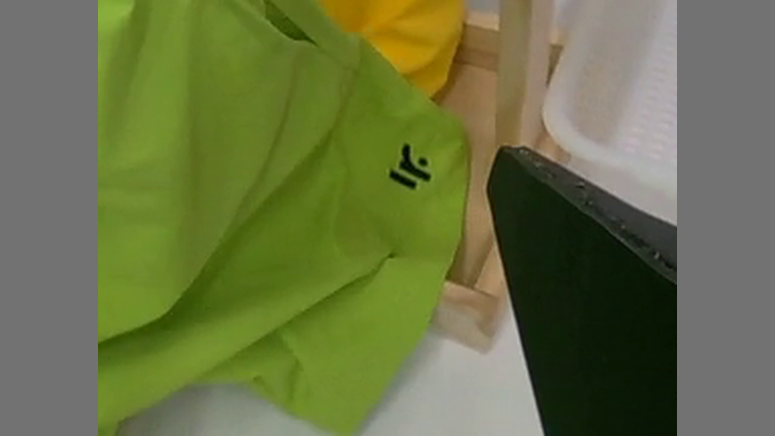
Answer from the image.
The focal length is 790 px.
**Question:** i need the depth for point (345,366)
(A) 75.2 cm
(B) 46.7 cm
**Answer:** B

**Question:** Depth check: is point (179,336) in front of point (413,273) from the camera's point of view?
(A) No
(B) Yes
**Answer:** B

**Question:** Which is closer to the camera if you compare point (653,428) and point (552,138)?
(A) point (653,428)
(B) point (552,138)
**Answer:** A

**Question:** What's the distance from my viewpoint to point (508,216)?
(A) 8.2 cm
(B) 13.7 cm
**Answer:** B

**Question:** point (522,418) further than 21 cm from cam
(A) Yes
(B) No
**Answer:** A

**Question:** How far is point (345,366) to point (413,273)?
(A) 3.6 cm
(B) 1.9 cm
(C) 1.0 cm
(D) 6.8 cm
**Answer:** D

